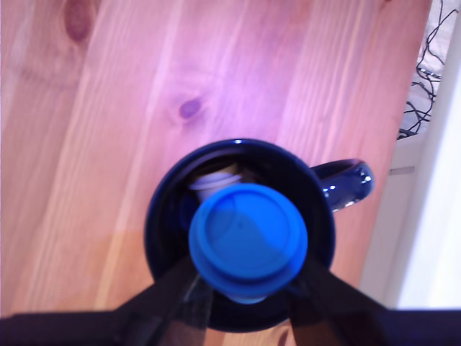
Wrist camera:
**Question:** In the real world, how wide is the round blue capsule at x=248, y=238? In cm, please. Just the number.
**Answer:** 3.6

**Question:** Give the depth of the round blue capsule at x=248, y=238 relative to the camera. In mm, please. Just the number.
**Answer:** 97

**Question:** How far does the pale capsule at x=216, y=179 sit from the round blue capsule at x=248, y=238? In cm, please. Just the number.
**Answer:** 9.2

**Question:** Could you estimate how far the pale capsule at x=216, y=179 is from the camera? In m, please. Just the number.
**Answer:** 0.186

